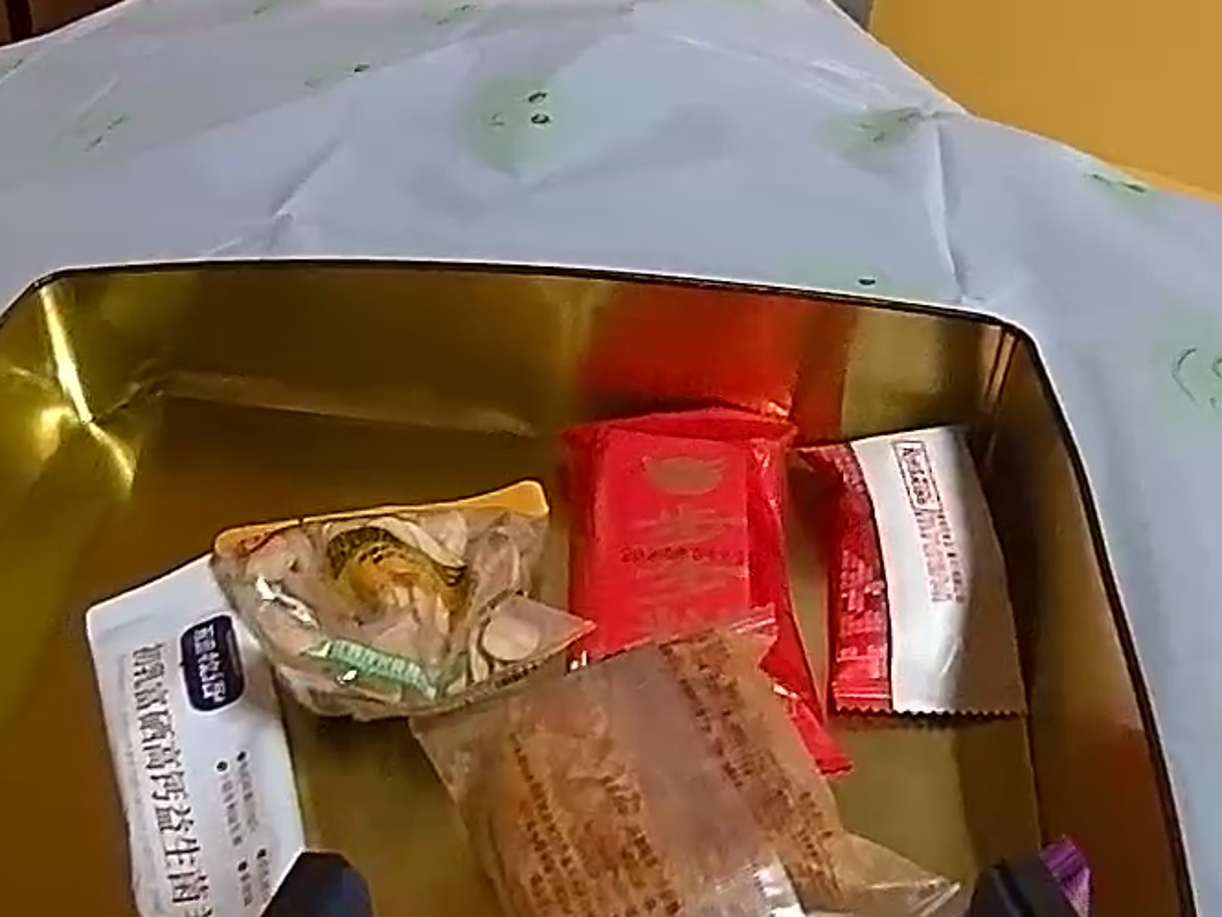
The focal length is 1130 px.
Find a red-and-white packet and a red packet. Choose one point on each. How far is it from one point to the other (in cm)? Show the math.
Red-and-white packet: at (923, 640), depth ≈ 24.7 cm
Red packet: at (677, 498), depth ≈ 25.9 cm
Offset across the image ≈ 6.3 cm
Depth offset = 25.9 − 24.7 = 1.2 cm
Straight-line distance = √(offset across the image² + depth offset²) = √(6.3² + 1.2²) = 6.4 cm
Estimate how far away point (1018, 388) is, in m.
0.265
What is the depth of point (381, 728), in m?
0.238
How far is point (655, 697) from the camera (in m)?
0.204
